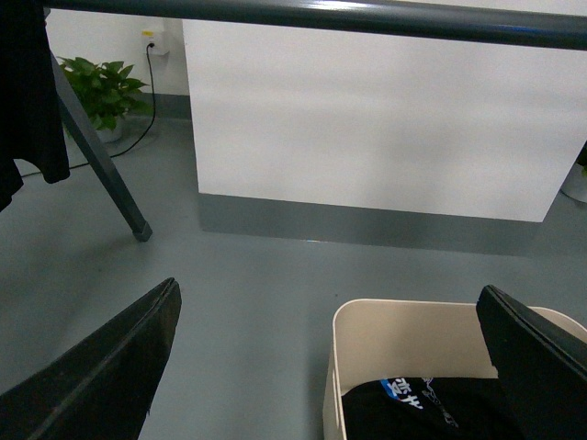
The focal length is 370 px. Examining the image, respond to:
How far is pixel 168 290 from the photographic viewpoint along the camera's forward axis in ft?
0.297

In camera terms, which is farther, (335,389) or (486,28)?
(335,389)

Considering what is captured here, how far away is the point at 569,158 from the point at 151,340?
1.052 metres

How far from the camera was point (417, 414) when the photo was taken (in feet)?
1.873

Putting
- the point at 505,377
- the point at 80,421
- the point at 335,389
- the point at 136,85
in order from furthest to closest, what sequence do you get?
the point at 136,85 > the point at 335,389 > the point at 505,377 > the point at 80,421

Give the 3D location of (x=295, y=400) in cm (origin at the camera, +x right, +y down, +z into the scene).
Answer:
(0.3, 32.4, 64.7)

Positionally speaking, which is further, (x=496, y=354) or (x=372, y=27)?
(x=372, y=27)

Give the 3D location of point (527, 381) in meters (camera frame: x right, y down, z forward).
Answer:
(0.052, 0.036, 0.080)

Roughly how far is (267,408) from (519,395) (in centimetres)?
62.8

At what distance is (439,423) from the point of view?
1.852 feet

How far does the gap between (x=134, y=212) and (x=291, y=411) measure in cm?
58.3

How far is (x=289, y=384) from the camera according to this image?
0.672m

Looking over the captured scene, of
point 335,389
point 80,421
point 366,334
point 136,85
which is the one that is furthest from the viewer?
point 136,85

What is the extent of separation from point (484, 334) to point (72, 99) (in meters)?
0.738

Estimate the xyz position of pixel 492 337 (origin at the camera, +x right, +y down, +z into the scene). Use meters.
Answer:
(0.051, 0.030, 0.092)

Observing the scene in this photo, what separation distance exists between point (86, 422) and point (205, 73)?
808mm

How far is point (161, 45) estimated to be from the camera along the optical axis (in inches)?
56.89

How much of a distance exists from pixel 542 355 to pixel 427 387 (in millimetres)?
615

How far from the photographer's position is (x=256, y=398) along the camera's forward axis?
0.647m

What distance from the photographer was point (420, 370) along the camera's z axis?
619 mm

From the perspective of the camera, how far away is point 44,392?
0.060 metres

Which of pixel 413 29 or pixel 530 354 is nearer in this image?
pixel 530 354

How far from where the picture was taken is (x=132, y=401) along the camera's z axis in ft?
0.250
